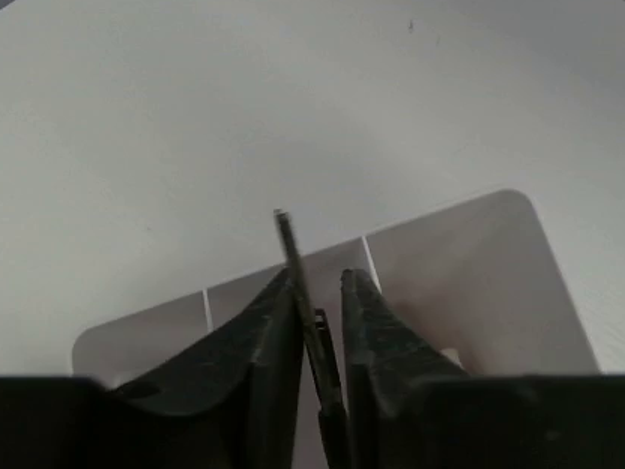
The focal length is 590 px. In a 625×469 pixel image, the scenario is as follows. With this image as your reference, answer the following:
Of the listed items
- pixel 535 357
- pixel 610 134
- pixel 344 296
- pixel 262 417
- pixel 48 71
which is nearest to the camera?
pixel 262 417

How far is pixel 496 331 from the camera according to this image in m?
0.198

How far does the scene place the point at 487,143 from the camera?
34.4cm

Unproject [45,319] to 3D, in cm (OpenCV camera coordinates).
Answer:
(-12.2, 3.9, 27.6)

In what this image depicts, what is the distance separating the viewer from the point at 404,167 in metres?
0.330

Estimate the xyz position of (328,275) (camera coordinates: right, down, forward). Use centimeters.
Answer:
(0.5, 1.3, 19.2)

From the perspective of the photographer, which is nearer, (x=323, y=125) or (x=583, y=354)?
(x=583, y=354)

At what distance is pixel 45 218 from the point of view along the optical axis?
0.296 m

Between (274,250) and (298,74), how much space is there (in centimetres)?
11.4

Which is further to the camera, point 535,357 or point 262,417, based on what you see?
point 535,357

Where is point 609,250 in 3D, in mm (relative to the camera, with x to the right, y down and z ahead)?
(168, 9, 323)

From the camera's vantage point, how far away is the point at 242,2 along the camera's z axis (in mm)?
366

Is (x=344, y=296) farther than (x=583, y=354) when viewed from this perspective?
No

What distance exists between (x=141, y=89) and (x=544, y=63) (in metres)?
0.254

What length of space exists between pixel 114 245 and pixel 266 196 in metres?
0.080

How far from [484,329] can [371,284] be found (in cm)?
9.3

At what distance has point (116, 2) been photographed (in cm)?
35.6

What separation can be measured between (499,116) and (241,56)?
16.1 centimetres

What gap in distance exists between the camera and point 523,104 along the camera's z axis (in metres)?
0.359

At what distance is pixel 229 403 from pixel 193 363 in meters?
0.024

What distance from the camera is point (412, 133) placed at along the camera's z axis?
34.1cm

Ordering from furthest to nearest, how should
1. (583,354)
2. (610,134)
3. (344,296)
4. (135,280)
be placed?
(610,134)
(135,280)
(583,354)
(344,296)

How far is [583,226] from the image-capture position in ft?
1.076
